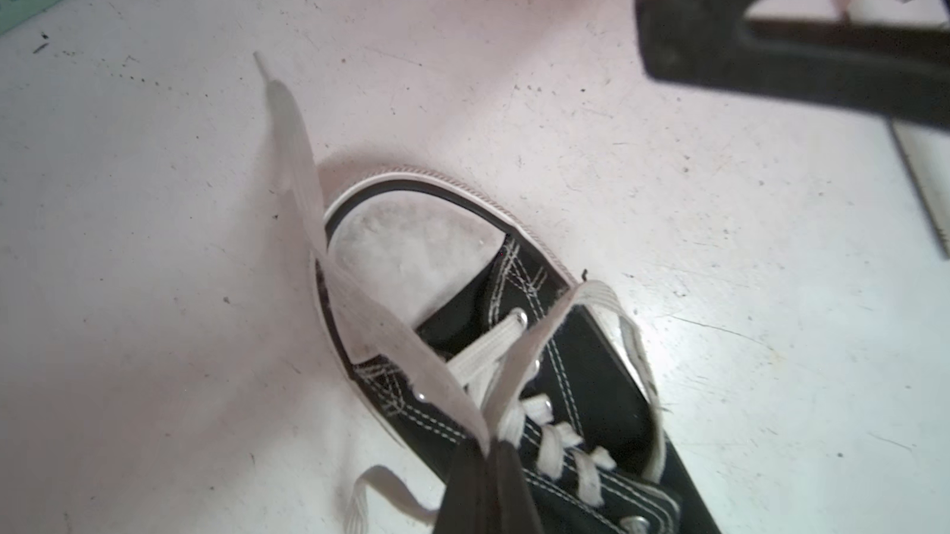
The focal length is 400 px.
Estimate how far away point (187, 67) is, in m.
0.165
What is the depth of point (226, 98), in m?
0.167
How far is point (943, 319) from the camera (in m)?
0.223
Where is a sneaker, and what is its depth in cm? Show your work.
Location: (473, 346)
Edge pixels: (412, 450), (569, 273)
Apparent size = sqrt((569 - 412)^2 + (450 - 273)^2) = 237 px
Real size: about 8.2 cm
Depth = focal length * real size / apparent size = 400 * 8.2 / 237 = 13.8 cm
